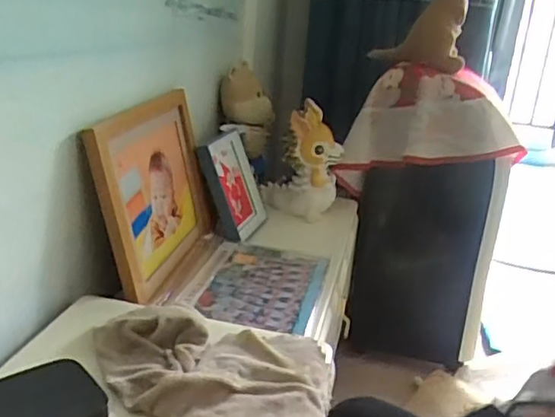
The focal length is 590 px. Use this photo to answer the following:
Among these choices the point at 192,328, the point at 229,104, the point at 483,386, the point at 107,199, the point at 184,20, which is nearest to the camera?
the point at 192,328

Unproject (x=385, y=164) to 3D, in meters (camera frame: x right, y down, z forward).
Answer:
(0.230, -0.093, 1.261)

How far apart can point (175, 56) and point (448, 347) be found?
98.0 cm

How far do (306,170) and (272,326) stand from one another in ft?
1.453

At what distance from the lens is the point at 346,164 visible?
4.077 feet

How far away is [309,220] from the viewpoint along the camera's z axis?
1237 mm

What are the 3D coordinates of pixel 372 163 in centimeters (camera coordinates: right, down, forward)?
(20.0, -9.4, 125.4)

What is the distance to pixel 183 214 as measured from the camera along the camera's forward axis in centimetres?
97.6

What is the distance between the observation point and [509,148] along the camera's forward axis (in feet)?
3.962

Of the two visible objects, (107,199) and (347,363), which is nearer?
(107,199)

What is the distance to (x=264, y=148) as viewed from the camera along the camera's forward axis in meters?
1.277

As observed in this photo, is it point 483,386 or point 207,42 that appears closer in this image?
point 207,42

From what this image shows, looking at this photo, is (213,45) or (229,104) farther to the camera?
(229,104)

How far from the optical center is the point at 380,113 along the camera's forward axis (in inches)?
48.32

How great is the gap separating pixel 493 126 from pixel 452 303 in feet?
1.585

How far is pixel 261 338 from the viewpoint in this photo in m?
0.698

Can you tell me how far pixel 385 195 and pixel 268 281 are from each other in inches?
19.49

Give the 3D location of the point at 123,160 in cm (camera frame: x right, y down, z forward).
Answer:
(-21.2, -6.6, 81.4)

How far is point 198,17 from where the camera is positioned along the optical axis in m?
1.061

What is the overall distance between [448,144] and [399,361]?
54.8 centimetres

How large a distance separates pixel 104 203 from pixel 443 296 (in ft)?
3.231

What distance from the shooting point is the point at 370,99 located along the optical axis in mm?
1220

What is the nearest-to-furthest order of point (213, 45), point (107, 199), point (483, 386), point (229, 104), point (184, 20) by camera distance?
point (107, 199)
point (184, 20)
point (213, 45)
point (229, 104)
point (483, 386)
